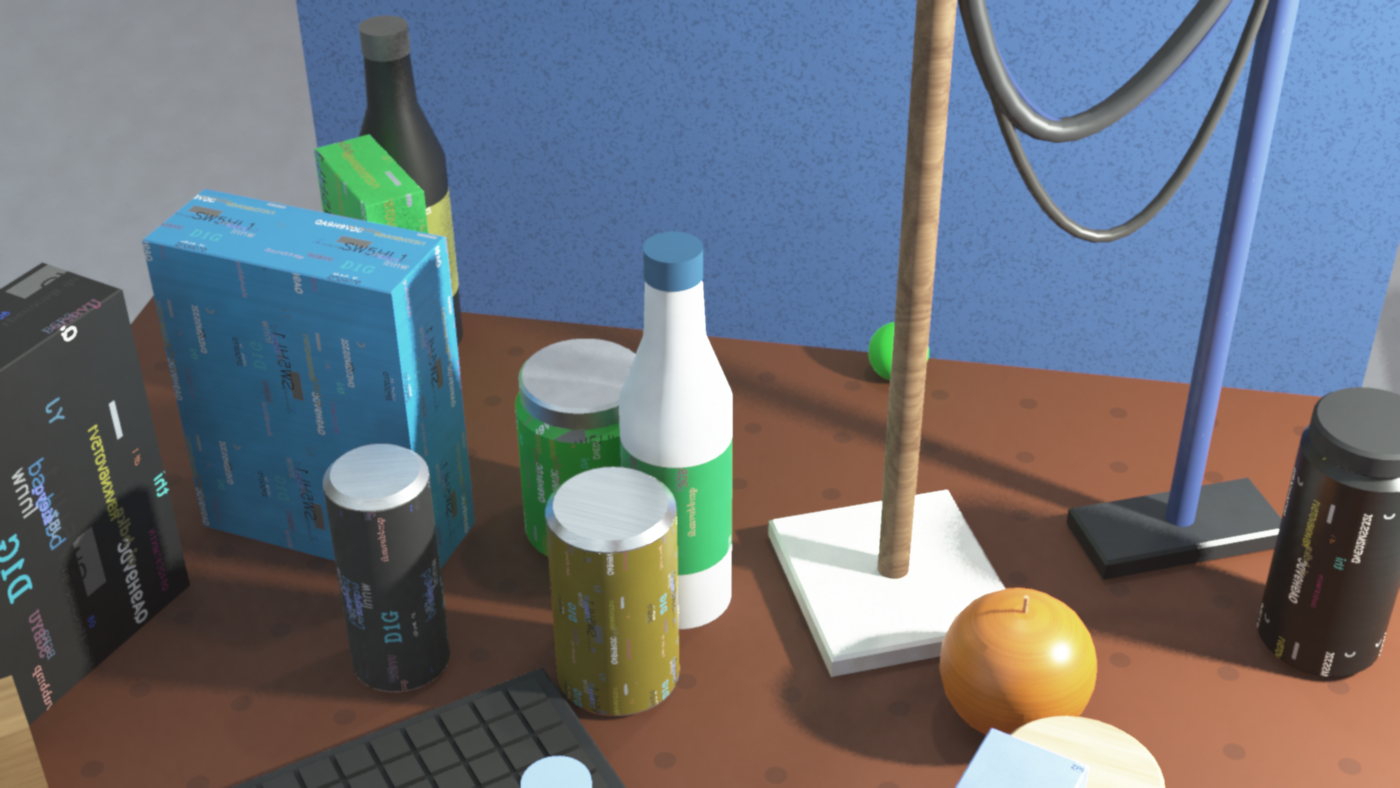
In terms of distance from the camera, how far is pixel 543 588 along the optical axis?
1.04m

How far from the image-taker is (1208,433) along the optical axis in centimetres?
101.7

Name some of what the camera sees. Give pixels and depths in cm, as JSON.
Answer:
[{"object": "jar", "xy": [1338, 538], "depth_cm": 91.7}, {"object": "bottle", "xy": [683, 422], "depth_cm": 92.7}]

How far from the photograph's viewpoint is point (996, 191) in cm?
150.7

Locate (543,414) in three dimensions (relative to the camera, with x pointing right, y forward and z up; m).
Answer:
(-0.086, 0.993, -0.011)

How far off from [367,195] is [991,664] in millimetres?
451

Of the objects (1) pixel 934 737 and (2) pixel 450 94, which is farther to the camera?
(2) pixel 450 94

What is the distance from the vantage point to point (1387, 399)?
923 millimetres

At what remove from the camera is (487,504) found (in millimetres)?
1099

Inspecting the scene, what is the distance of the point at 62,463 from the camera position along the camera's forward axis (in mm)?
918

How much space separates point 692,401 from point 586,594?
11.2 cm

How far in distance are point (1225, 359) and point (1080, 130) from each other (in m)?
0.19

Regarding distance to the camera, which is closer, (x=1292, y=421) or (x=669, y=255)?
(x=669, y=255)

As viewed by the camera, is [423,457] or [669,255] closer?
[669,255]

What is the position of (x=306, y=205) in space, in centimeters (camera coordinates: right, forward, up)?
(-61.6, 282.6, 29.5)

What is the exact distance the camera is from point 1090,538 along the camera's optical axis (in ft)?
3.44

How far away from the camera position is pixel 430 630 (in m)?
0.95

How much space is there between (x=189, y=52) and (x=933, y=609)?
2.62 metres
